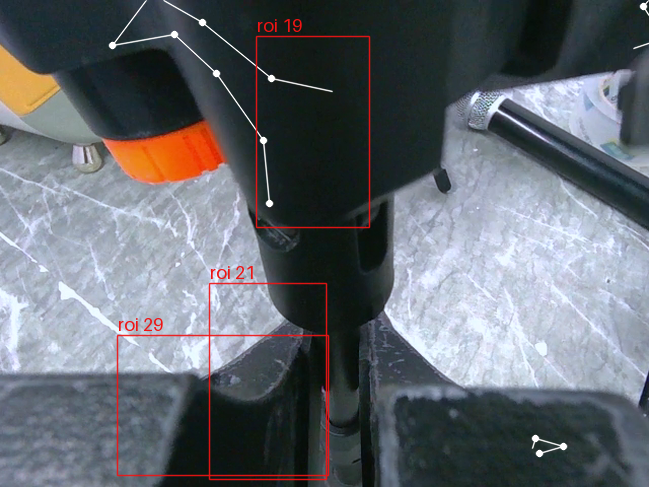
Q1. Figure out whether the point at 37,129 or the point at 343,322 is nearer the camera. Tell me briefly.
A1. The point at 343,322 is nearer the lens.

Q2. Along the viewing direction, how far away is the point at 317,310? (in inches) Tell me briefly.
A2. The depth is 3.4 inches.

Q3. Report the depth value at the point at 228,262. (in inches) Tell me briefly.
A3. I'd say 15.2 inches.

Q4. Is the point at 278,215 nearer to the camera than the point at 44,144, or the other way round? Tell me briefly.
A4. Pretty sure it's the point at 278,215.

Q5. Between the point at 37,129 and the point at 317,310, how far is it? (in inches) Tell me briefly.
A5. Best guess: 15.6 inches.

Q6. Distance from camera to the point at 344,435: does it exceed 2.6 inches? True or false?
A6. true

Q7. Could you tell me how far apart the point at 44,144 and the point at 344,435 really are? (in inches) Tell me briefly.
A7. Approximately 20.0 inches.

